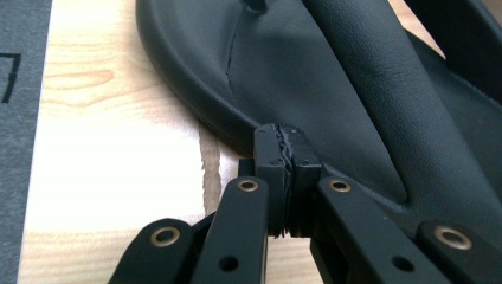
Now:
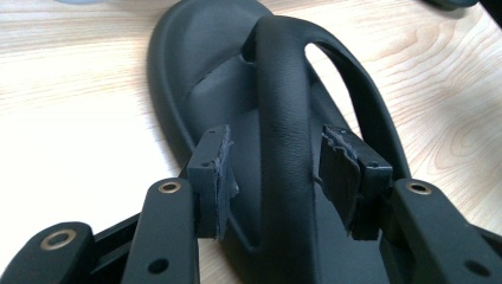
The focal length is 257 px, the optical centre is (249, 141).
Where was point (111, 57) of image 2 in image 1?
out of view
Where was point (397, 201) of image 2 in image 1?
on the gripper
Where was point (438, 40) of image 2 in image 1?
out of view
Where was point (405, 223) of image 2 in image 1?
on the gripper
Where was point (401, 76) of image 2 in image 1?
out of view
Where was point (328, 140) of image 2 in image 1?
on the gripper
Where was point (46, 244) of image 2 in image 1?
on the gripper
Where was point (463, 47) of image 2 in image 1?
out of view
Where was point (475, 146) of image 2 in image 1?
out of view
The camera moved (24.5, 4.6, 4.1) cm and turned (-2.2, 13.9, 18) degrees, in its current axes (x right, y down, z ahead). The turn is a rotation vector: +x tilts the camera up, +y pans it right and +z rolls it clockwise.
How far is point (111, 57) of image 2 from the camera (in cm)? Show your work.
Match in image 1: out of view, so can't triangulate
Depth by eye ~ 16.0 cm
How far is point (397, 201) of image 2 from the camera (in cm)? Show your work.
Match in image 1: it moves with the camera, so can't triangulate
Depth by eye ~ 6.7 cm
